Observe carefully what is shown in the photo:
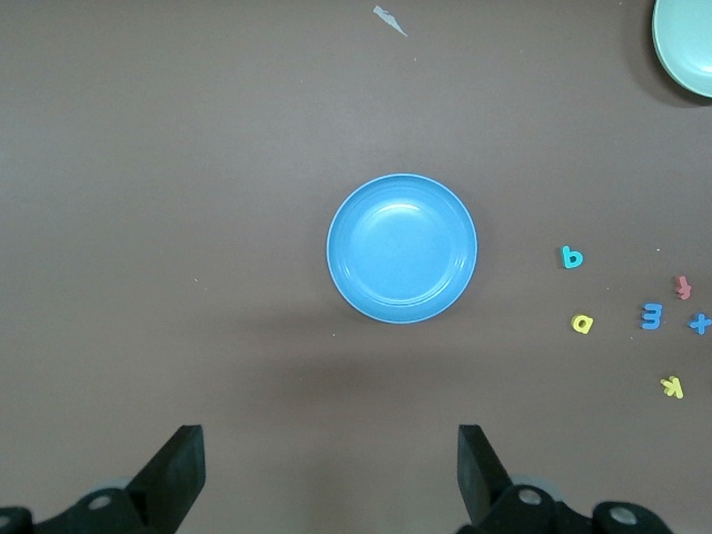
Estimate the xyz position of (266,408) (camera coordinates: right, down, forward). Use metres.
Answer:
(-0.134, 0.198, 0.622)

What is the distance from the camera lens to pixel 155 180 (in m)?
0.573

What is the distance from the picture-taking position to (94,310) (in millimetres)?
600

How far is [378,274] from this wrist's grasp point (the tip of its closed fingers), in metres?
0.427

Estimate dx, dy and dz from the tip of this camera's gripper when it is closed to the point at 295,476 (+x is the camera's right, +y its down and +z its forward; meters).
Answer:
(-0.085, 0.242, 0.473)

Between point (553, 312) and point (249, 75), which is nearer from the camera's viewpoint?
point (249, 75)

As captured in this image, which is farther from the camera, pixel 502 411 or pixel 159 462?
pixel 502 411

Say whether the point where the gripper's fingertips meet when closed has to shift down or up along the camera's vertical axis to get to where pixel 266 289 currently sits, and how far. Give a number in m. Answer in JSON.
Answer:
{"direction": "up", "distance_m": 0.037}

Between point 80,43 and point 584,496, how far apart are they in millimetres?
944

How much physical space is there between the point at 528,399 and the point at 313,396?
31.2cm

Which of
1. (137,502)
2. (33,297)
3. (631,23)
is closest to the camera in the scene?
(137,502)

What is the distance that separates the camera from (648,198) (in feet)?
1.903

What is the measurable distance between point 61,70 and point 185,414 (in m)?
0.490

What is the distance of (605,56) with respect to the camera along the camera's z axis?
552 millimetres

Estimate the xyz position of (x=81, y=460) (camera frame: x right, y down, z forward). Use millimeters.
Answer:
(-411, 279, 633)

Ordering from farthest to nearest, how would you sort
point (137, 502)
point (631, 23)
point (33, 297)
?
point (33, 297) > point (631, 23) > point (137, 502)

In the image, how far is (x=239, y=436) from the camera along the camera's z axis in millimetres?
628

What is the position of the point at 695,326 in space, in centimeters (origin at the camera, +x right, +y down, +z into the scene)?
(47.4, 7.7, 60.1)

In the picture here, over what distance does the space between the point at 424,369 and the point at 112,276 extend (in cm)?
45.4

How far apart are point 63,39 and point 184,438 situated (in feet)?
2.059

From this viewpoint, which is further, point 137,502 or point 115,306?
point 115,306

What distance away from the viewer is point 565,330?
0.607 metres

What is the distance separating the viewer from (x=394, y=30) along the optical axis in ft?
1.790

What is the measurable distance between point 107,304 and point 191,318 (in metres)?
0.120

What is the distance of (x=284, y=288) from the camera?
0.596 meters

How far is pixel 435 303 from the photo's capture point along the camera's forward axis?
584 mm

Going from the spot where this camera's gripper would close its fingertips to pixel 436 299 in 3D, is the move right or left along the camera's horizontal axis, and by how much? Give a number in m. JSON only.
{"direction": "right", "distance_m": 0.115}
